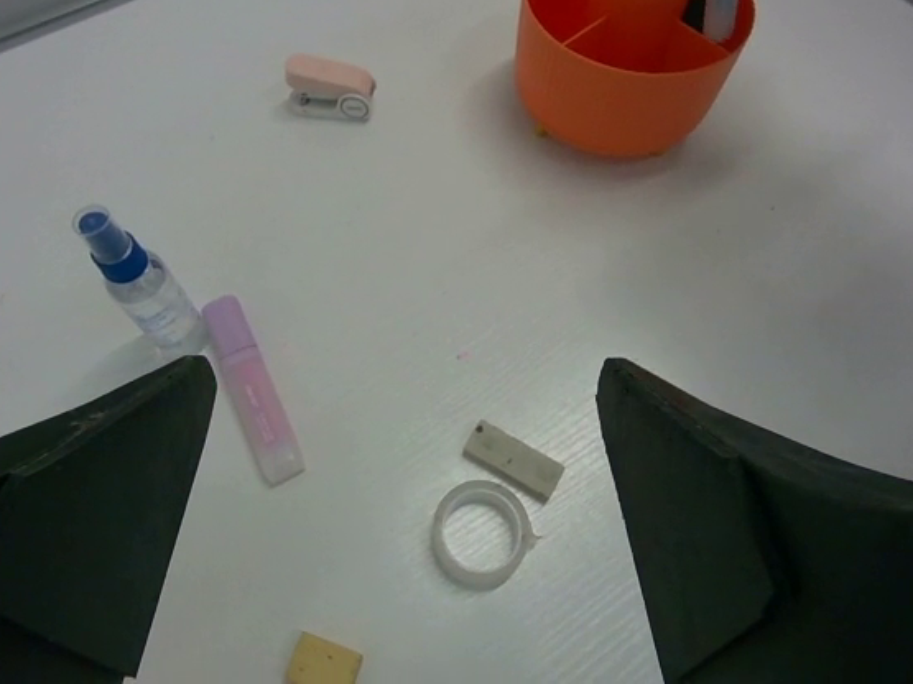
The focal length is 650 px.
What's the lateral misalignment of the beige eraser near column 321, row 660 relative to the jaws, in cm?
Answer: 4.5cm left
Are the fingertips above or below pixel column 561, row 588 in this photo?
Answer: above
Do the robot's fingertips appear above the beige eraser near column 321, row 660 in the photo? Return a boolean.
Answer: true
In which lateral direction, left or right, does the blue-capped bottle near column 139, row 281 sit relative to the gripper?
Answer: left
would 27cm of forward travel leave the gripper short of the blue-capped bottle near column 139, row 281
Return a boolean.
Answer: false
